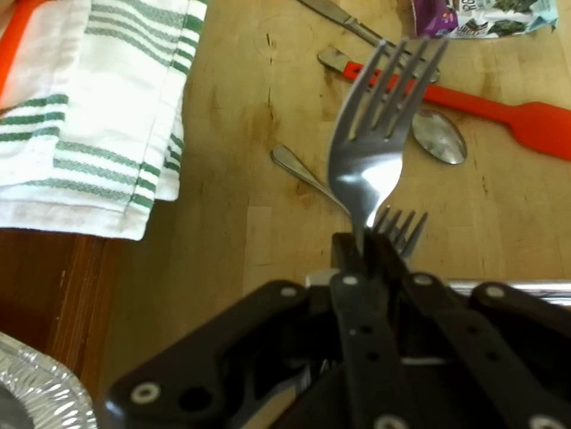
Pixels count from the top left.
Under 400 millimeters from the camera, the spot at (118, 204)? yep
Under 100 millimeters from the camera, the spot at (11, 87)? nope
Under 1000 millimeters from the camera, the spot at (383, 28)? yep
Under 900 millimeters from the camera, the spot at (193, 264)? yep
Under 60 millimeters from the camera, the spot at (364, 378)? nope
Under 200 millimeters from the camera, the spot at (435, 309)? yep
